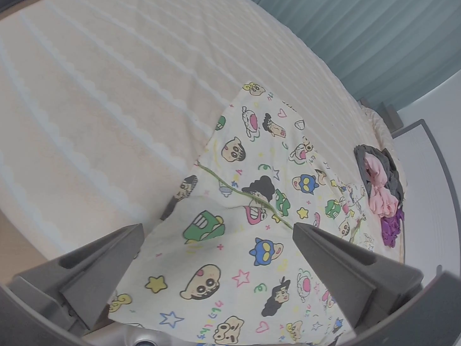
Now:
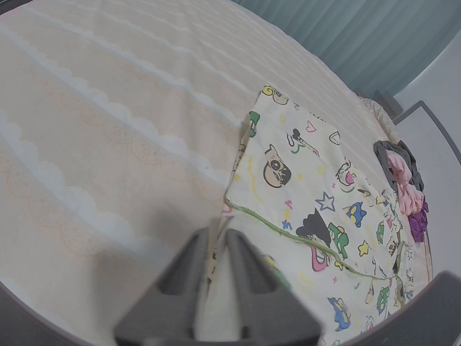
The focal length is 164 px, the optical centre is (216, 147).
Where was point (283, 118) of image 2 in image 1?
[257, 105]
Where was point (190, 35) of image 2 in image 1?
[203, 36]
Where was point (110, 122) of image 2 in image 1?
[147, 89]
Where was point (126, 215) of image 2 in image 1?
[151, 132]
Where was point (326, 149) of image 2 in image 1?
[291, 132]
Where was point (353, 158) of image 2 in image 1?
[319, 146]
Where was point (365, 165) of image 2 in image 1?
[334, 156]
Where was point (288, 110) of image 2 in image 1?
[262, 99]
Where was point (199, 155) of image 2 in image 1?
[194, 113]
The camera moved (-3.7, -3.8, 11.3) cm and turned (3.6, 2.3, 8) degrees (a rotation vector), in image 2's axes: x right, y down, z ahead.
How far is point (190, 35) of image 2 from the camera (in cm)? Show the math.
In image 1: (203, 36)
Lens distortion: too large to triangulate
Depth ≈ 27.2 cm
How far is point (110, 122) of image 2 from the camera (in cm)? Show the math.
In image 1: (147, 89)
Lens distortion: too large to triangulate
Depth ≈ 12.3 cm
